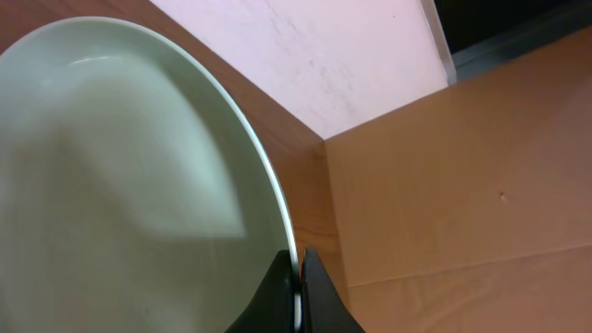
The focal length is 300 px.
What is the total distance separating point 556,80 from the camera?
59.1 centimetres

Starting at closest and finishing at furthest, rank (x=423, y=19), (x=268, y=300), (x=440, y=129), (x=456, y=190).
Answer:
(x=268, y=300) → (x=423, y=19) → (x=456, y=190) → (x=440, y=129)

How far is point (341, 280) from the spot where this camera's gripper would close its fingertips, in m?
0.636

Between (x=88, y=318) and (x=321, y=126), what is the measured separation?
2.392ft

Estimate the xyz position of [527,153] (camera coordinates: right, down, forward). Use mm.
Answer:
(456, -24, 578)

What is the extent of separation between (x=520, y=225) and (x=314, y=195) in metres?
0.406

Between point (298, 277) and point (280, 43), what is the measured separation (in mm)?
568

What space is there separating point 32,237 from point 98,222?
3.6 cm

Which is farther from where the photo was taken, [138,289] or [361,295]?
[361,295]

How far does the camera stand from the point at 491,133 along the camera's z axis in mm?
627

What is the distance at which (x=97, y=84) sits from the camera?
12.9 cm

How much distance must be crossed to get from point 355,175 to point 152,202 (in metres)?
0.686

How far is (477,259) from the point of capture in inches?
22.36

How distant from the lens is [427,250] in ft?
2.050

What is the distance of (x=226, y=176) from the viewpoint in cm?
11.9

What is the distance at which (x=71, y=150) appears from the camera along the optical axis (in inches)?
5.31

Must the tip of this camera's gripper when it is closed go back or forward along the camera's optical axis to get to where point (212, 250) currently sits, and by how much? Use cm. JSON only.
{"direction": "forward", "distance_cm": 2.8}

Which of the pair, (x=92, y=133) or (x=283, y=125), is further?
(x=283, y=125)

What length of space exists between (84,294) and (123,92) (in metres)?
0.095

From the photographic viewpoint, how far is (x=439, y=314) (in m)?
0.576

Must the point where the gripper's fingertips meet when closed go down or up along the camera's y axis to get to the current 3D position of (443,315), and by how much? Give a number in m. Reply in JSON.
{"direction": "down", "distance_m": 0.254}

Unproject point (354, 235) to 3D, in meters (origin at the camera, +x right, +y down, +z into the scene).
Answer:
(0.149, 0.170, 0.726)

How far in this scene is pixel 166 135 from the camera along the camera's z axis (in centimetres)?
12.5

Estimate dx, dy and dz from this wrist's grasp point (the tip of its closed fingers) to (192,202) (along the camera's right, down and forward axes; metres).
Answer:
(-0.041, -0.020, 0.029)

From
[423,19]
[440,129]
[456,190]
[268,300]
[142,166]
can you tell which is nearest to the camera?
[268,300]

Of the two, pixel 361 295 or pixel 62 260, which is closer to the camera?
pixel 62 260

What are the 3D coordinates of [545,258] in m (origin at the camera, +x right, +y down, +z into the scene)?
(0.434, 0.161, 0.512)
